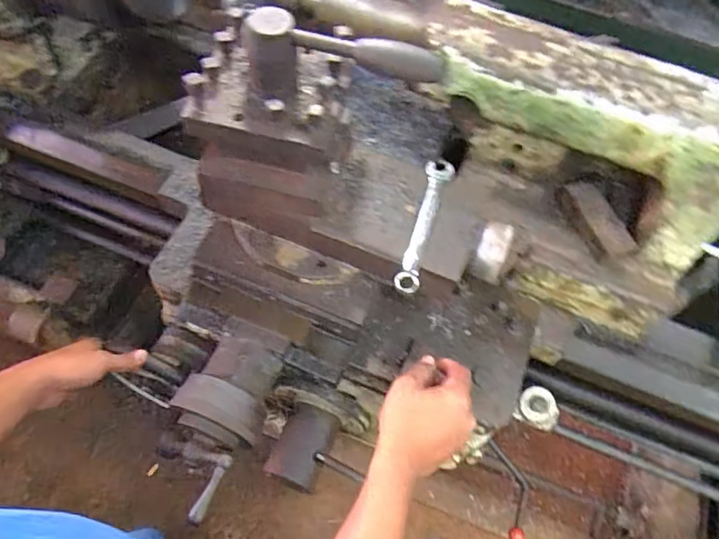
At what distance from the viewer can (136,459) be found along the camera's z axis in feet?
4.56

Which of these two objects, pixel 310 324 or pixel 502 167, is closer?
pixel 310 324

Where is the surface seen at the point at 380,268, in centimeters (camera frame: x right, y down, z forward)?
(2.4, -0.2, 62.7)

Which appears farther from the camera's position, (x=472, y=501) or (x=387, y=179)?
(x=472, y=501)

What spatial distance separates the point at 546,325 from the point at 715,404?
0.773 feet

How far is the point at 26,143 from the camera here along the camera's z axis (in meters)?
0.85

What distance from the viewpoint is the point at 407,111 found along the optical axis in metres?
0.79

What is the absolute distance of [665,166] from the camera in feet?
2.02

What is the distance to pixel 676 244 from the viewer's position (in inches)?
26.05

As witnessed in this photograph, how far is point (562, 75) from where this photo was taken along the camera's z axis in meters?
0.60

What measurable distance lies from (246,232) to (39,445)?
1.04 metres

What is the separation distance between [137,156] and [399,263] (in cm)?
51.6

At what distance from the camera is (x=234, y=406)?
23.13 inches

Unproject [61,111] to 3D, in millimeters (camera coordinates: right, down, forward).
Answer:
(-513, -273, 942)

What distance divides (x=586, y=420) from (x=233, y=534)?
926mm

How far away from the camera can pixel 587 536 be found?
4.153ft

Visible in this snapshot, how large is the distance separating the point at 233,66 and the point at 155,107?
502 mm

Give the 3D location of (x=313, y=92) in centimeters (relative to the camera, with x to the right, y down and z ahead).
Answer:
(-4.6, -17.7, 54.7)

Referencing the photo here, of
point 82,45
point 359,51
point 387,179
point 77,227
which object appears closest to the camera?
point 359,51

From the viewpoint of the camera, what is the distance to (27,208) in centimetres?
108.4

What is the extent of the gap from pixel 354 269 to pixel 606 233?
1.079 feet

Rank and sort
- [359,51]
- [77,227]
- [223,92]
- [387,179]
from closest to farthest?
[359,51], [223,92], [387,179], [77,227]

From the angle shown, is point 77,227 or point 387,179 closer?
point 387,179
